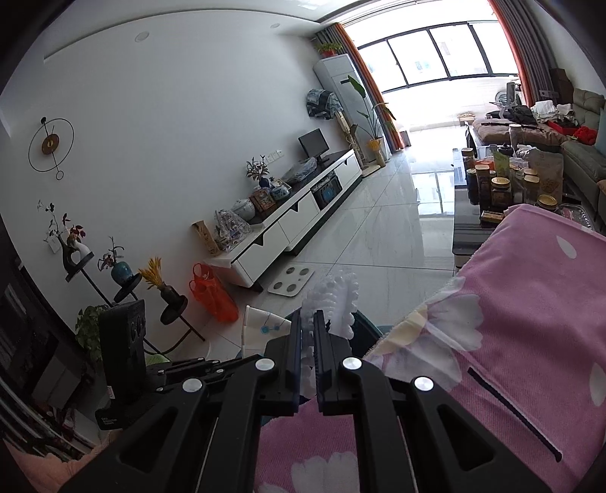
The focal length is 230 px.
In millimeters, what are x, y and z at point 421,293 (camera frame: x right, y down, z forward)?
(581, 154, 1061)

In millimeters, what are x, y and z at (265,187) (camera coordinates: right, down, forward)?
(-341, -644, 1891)

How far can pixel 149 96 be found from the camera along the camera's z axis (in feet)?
3.72

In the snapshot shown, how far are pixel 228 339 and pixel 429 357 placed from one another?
144.6 cm

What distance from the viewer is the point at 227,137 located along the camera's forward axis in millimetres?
1689

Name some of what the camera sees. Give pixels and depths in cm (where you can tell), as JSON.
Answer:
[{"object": "foam net", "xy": [335, 300]}, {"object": "orange bag", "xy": [210, 292], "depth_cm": 141.2}, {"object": "paper cup", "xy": [261, 330]}]

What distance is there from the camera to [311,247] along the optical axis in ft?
6.15

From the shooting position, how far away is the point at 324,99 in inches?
90.92

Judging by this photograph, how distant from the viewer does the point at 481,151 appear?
3.150 feet

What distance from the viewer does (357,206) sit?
2.13m

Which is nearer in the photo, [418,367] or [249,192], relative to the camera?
[418,367]

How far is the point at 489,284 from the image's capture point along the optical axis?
0.16m

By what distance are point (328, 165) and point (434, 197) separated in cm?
108.8

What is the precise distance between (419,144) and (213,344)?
3.69 m

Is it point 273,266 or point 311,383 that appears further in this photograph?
point 273,266

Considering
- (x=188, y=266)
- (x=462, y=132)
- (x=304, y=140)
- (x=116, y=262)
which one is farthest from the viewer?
(x=462, y=132)

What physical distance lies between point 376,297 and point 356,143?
2285 mm

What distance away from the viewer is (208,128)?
1552 millimetres
